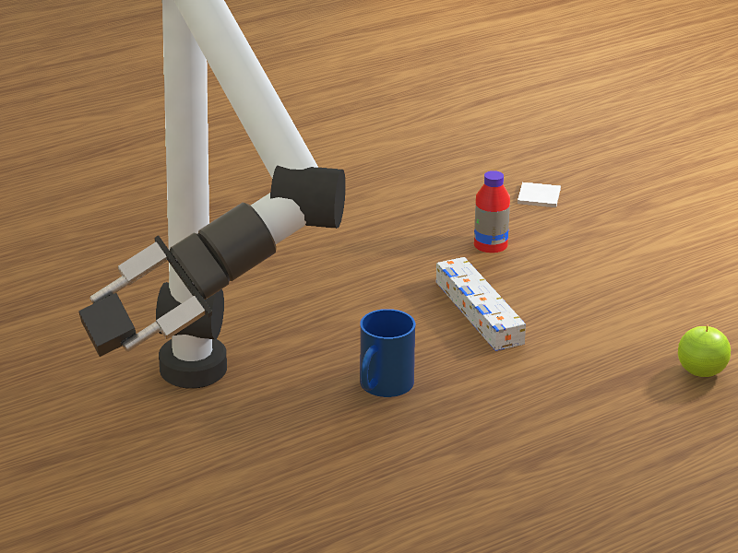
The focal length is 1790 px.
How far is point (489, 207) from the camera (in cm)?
277.4
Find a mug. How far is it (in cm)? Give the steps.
Position in the image: (386, 352)
Endpoints: (387, 309), (387, 396)
Size in pixels = 396 - 309 = 87 px
True size: about 12.2 cm
Distance from the camera = focal length * true size / size in pixels = 1790 * 12.2 / 87 = 251.0 cm
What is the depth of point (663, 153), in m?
3.11
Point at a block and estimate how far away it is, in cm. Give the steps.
Position in the image: (107, 323)
Endpoints: (97, 302), (119, 347)
Size in pixels = sqrt((119 - 97)^2 + (347 - 302)^2) = 50 px
True size: about 6.0 cm
Distance from the camera = focal length * true size / size in pixels = 1790 * 6.0 / 50 = 214.8 cm
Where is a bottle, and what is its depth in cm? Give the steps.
Position in the image: (492, 214)
Endpoints: (490, 252), (494, 171)
Size in pixels = sqrt((494 - 490)^2 + (252 - 171)^2) = 81 px
True size: about 13.0 cm
Distance from the camera = focal length * true size / size in pixels = 1790 * 13.0 / 81 = 287.3 cm
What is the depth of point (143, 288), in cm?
271.7
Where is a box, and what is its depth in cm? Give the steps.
Position in the image: (481, 303)
Endpoints: (466, 316), (494, 291)
Size in pixels = sqrt((494 - 466)^2 + (316 - 291)^2) = 38 px
True size: about 5.6 cm
Distance from the camera = focal length * true size / size in pixels = 1790 * 5.6 / 38 = 263.8 cm
